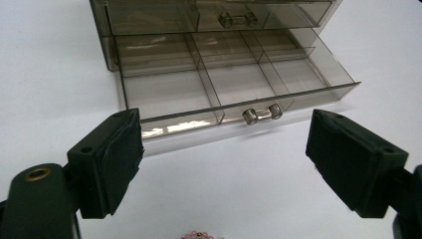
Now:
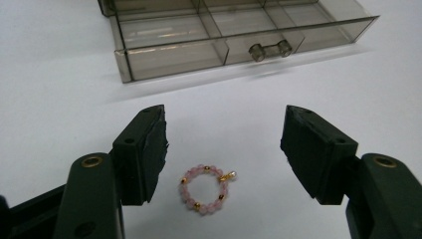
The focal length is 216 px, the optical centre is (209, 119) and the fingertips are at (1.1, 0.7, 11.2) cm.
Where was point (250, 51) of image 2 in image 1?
[243, 114]
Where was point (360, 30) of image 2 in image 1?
[345, 91]
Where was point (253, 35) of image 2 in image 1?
[247, 104]
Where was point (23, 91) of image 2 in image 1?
[30, 151]
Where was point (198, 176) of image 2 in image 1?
out of view
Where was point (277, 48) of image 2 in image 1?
[268, 111]
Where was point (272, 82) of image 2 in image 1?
[263, 142]
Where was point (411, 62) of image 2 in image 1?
[389, 121]
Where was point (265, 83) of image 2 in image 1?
[256, 143]
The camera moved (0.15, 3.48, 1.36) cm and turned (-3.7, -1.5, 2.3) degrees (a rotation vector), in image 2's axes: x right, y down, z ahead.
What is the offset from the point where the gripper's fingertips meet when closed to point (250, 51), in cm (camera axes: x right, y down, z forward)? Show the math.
Same point in image 1: (243, 114)
Lens distortion: small
Without the rotation = (243, 114) rotated by (3.7, 1.5, -2.3) degrees = (248, 98)
Shift in y = 98 - 51 = 47 px
Pixels from centre = 98 - 119 = -21 px
Depth = (focal length * move down - pixels from centre * move ahead) / shift = (216 * 3.48 - (-21) * 1.36) / 47 = (751.68 - (-28.56)) / 47 = 780.24 / 47 = 16.6 cm
Right of the camera = (x - centre x) * depth / focal length = (250 - 209) * 16.6 / 216 = 3.2 cm
Down from the camera = (y - centre y) * depth / focal length = (51 - 119) * 16.6 / 216 = -5.2 cm
Offset = (right, down, depth) - fingertips = (3.2, -5.2, 16.6) - (1.1, 0.7, 11.2) = (2.1, -5.9, 5.4) cm
Between the fingers? no
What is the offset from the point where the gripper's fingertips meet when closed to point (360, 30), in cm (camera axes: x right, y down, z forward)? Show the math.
Same point in image 1: (345, 91)
Lens distortion: small
Without the rotation = (345, 91) rotated by (3.7, 1.5, -2.3) degrees = (353, 70)
Shift in y = 70 - 30 = 40 px
Pixels from centre = 70 - 119 = -49 px
Depth = (focal length * move down - pixels from centre * move ahead) / shift = (216 * 3.48 - (-49) * 1.36) / 40 = (751.68 - (-66.64)) / 40 = 818.32 / 40 = 20.5 cm
Right of the camera: about 14.5 cm
Down from the camera: about -8.5 cm
Offset = (right, down, depth) - fingertips = (14.5, -8.5, 20.5) - (1.1, 0.7, 11.2) = (13.4, -9.2, 9.3) cm
Between the fingers? no
